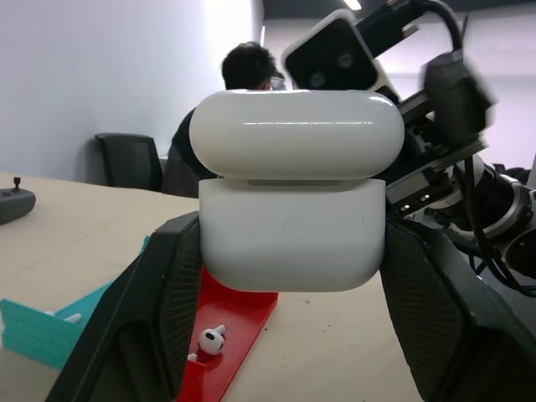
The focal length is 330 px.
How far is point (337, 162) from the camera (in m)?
0.079
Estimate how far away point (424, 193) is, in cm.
16.1
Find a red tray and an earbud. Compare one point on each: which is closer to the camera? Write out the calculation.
Red tray: pixel (244, 311), depth ≈ 32.2 cm
Earbud: pixel (211, 339), depth ≈ 25.8 cm
Depths: 25.8 < 32.2
Closer to the camera: earbud
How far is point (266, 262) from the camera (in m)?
0.085
